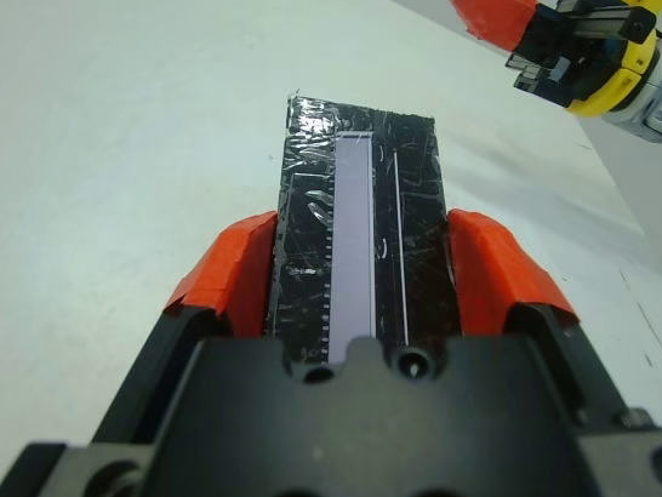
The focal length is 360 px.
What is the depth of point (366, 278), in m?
0.109
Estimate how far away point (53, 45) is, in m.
0.230
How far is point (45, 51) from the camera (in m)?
0.222
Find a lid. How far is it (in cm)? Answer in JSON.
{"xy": [358, 159], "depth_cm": 13.0}
